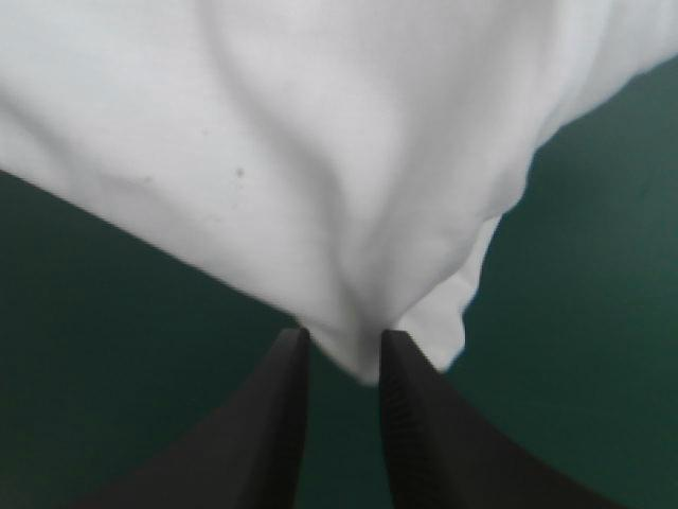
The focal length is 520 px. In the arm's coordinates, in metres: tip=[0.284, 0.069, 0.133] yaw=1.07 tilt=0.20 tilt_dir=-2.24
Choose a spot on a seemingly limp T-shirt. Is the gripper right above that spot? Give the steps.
Seemingly limp T-shirt: at (319, 159)
Going straight down, the gripper lands at: (367, 297)
Error right in the picture ≈ -0.017 m
Error up in the picture ≈ 0.040 m
Picture right, in the arm's axes = (cos(yaw), sin(yaw)) = (cos(1.07), sin(1.07)) = (0.480, 0.877)
Picture up, in the arm's axes = (-sin(yaw), cos(yaw)) = (-0.877, 0.480)
Move = error right × picture right + error up × picture up = -0.017 × (0.480, 0.877) + 0.040 × (-0.877, 0.480) = (-0.043, 0.004) m
New position = tip + move = (0.284, 0.069) + (-0.043, 0.004) = (0.241, 0.073) m
Length of the move = √((-0.043)² + 0.004²) = 0.043 m
Lined up (within 0.02 m)? 0.043 ≥ 0.02, so no
